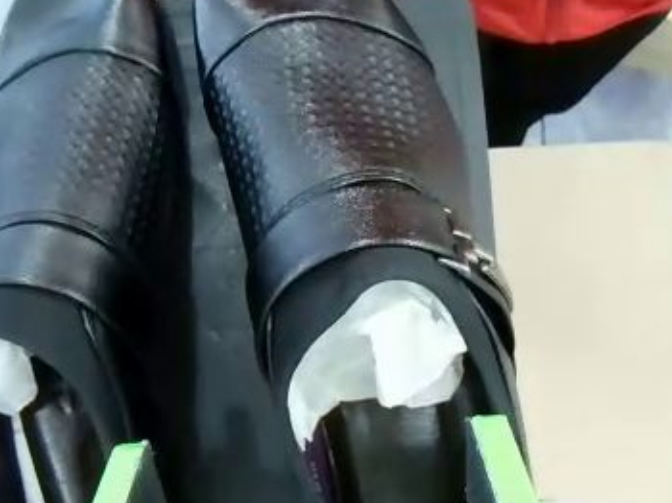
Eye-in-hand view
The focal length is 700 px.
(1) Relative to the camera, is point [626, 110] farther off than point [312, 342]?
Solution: Yep
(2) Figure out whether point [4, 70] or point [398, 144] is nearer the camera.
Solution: Point [398, 144]
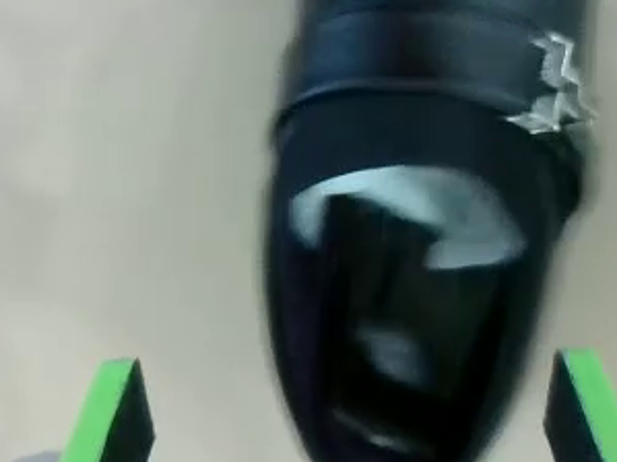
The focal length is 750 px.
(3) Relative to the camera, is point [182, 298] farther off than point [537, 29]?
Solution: Yep
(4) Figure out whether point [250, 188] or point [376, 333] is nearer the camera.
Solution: Point [376, 333]
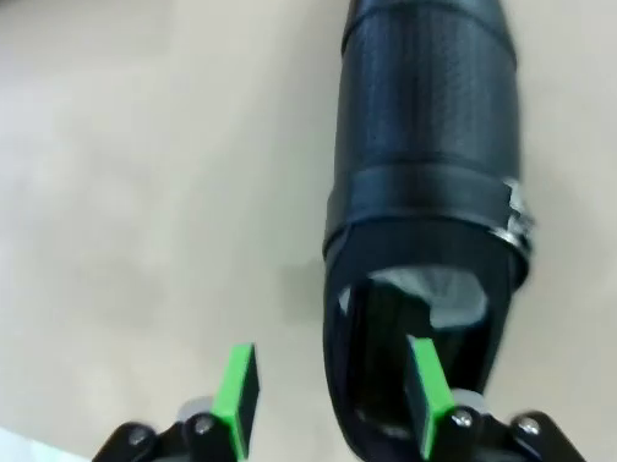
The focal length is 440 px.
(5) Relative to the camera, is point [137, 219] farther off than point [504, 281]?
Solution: Yep
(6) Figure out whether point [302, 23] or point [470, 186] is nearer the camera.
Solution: Point [470, 186]
